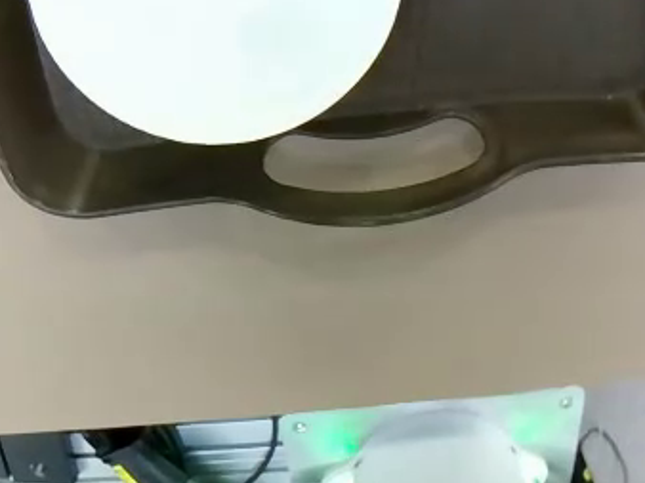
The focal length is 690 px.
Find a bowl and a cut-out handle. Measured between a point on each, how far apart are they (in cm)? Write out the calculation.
Bowl: pixel (214, 2), depth: about 18.6 cm
Cut-out handle: pixel (373, 159), depth: about 26.0 cm
Gap across the image: about 6.3 cm
Depth gap = 26.0 - 18.6 = 7.4 cm
Straight-line distance = sqrt(gap across the image^2 + depth gap^2) = sqrt(6.3^2 + 7.4^2) = 9.7 cm
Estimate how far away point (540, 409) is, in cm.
51.0
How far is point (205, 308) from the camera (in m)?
0.318
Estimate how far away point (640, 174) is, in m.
0.267
